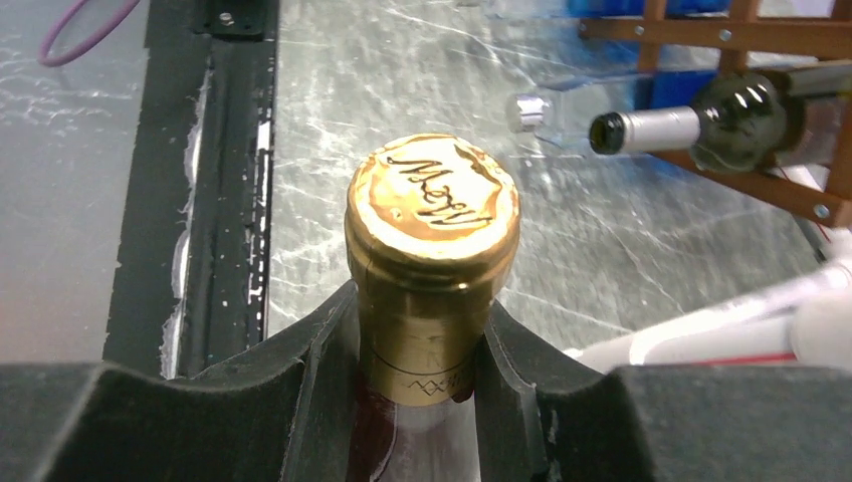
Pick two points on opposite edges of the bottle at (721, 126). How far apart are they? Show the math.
Real size ≈ 7.0 cm
Edge pixels: (717, 76), (726, 172)
Size in pixels = √((726 - 717)² + (172 - 76)²) = 96 px
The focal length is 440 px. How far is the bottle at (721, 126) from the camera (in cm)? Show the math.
Distance from the camera = focal length · real size / size in pixels = 440 · 7.0 / 96 = 32.1 cm
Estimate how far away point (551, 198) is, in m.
0.444
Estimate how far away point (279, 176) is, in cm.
40.9
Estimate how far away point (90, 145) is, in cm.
38.8
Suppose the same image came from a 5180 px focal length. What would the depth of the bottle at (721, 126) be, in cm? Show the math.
Distance from the camera = focal length · real size / size in pixels = 5180 · 7.0 / 96 = 377.7 cm
